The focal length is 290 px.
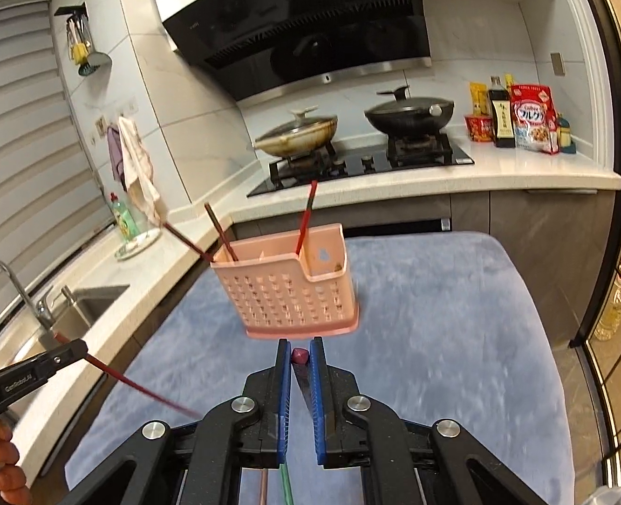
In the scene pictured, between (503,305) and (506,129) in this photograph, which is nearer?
(503,305)

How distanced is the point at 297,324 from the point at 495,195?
0.642 metres

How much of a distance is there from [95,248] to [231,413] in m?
1.228

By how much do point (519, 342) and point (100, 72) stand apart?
1.393 metres

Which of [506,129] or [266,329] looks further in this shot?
[506,129]

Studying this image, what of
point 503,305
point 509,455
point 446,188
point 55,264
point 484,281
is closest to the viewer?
point 509,455

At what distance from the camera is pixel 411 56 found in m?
0.912

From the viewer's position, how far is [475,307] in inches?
14.87

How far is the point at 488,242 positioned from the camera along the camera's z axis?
0.503 m

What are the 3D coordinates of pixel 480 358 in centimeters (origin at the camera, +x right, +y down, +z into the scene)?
(21.8, 13.0, 30.4)

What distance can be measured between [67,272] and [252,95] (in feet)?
3.545

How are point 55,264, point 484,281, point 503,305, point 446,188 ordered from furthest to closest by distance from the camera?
point 55,264
point 446,188
point 484,281
point 503,305

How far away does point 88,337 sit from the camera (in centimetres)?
47.7

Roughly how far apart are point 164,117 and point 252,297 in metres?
0.788

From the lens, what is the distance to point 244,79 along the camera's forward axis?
42.45 inches

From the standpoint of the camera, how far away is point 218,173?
3.616 feet

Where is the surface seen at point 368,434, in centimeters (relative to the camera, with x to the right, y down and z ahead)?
(1.5, 4.6, 6.1)

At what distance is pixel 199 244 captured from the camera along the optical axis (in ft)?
2.521

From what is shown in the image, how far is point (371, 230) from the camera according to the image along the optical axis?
0.832 m

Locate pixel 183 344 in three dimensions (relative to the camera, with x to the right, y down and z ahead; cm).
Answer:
(-23.3, 16.7, 47.5)

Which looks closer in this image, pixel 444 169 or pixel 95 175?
pixel 444 169

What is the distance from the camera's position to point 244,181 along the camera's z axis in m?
1.248

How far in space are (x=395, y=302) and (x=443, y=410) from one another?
0.658 feet
